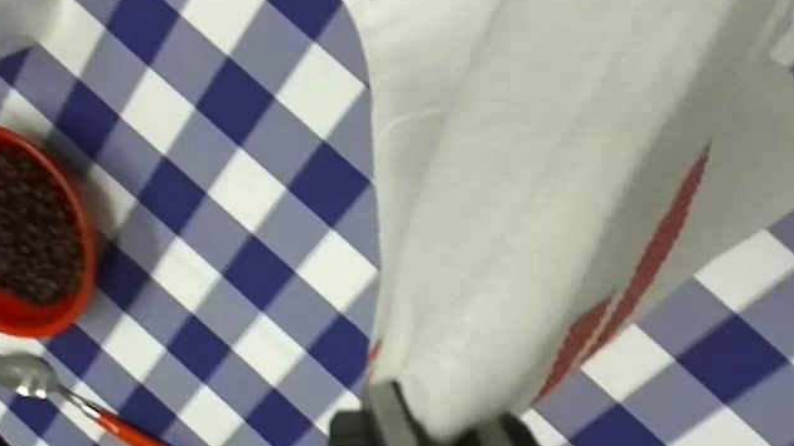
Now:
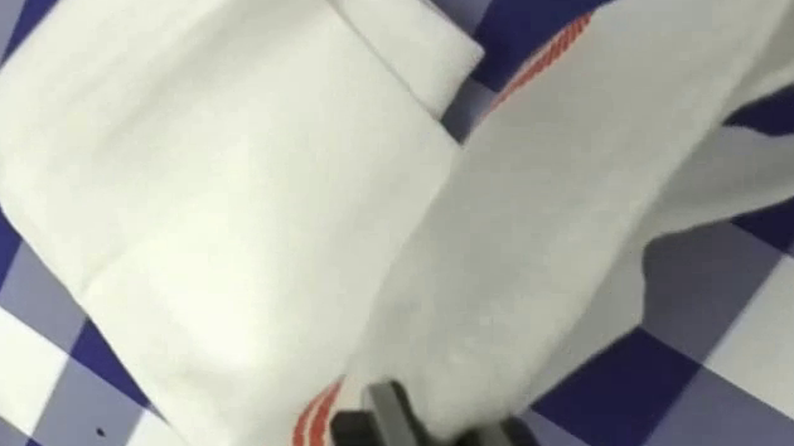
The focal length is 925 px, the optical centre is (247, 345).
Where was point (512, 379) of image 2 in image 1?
moved
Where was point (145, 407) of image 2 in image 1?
out of view
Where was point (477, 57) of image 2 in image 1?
out of view
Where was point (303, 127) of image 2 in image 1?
out of view
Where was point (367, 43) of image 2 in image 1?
out of view
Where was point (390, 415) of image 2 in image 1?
on the gripper
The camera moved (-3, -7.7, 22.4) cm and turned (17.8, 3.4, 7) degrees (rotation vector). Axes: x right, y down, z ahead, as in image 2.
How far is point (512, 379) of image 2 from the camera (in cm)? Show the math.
In image 1: it moved, so can't triangulate
Estimated depth ≈ 15.7 cm
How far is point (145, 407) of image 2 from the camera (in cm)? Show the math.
In image 1: out of view, so can't triangulate
Estimated depth ≈ 38.7 cm
